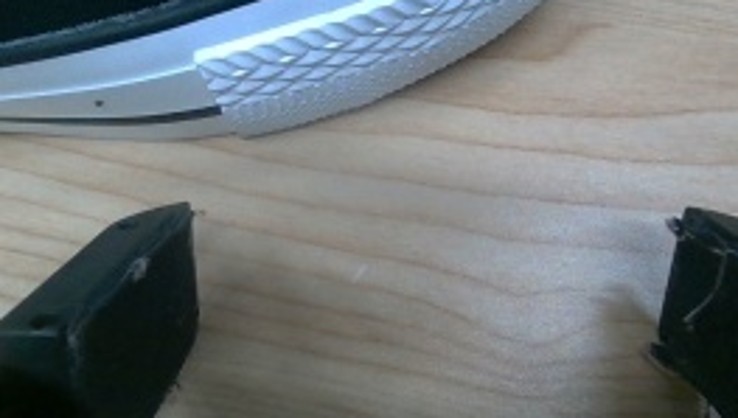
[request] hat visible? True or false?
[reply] false
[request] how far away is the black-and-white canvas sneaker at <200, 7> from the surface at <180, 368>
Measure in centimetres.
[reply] 5.5
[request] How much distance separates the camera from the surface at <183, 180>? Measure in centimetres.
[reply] 11.8
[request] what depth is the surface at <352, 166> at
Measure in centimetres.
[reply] 11.9
